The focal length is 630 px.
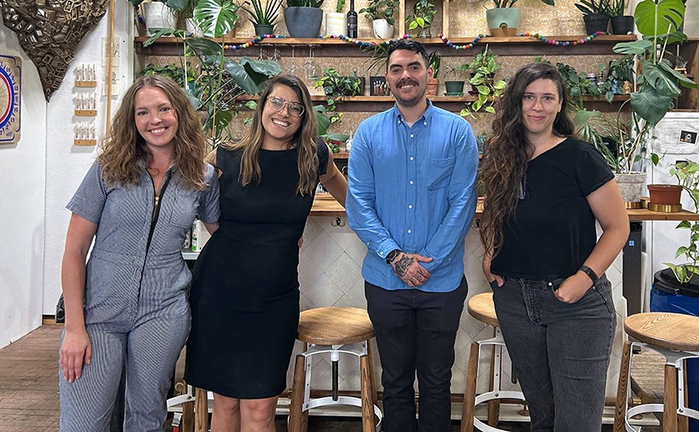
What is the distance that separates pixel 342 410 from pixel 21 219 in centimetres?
271

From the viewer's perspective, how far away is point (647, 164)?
4.56 m

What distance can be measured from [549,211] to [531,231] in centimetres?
8

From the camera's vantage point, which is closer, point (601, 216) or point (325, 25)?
point (601, 216)

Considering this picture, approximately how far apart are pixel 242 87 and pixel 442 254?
191 cm

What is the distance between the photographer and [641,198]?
2.96m

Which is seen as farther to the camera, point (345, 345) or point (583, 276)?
point (345, 345)

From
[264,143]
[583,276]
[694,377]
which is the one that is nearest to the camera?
[583,276]

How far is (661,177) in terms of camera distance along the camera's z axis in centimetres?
450

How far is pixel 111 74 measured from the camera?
15.0 ft

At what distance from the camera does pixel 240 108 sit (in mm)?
5227

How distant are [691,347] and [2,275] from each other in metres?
3.85

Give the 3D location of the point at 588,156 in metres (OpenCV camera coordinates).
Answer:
(0.69, -0.17, 1.82)

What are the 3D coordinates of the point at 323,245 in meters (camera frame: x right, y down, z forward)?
(-0.12, 0.14, 2.88)

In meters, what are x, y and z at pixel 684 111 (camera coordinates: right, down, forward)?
(2.41, -0.75, 4.52)

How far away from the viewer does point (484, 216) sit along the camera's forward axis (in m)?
1.96

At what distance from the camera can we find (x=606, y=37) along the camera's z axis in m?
4.88

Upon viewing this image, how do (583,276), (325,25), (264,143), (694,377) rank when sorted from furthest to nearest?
(325,25) → (694,377) → (264,143) → (583,276)

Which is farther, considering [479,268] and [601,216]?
[479,268]

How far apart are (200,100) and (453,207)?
2.22 m

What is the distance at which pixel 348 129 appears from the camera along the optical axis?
5.34m

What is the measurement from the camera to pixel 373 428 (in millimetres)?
2309

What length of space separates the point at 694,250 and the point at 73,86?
4221 mm
